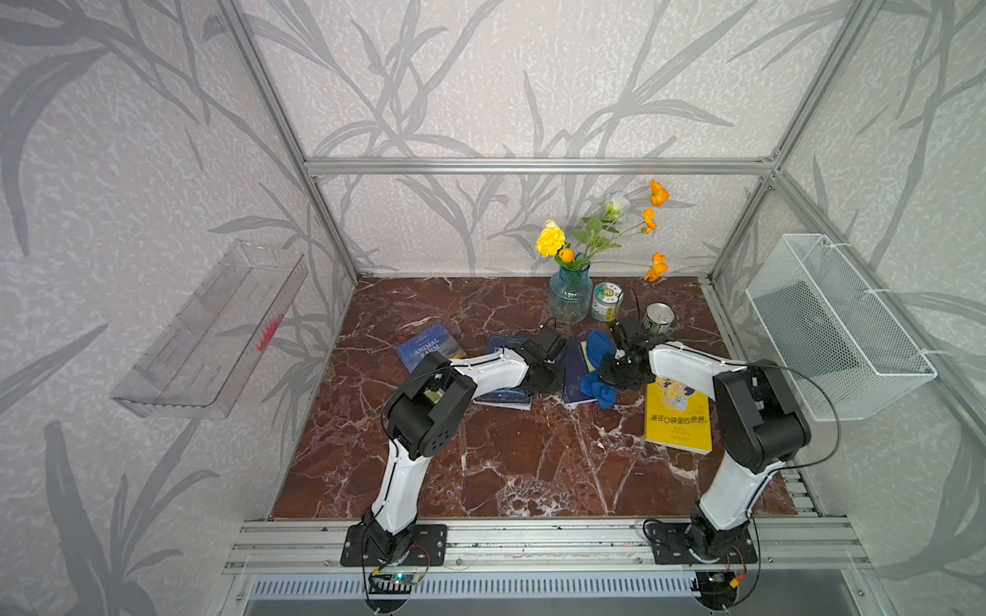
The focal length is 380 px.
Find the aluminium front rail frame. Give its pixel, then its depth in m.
(789, 546), 0.773 m
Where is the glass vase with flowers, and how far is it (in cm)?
(571, 291), 104.2 cm
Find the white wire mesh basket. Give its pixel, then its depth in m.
(865, 367), 0.601 m
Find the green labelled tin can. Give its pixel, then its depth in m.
(608, 295), 1.068 m
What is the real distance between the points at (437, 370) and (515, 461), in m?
0.421
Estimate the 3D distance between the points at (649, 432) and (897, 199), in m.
0.652
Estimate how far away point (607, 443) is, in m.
0.888
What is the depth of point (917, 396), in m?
0.649
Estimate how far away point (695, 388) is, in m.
0.606
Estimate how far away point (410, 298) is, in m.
1.183
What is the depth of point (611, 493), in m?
0.820
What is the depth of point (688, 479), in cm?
83.6
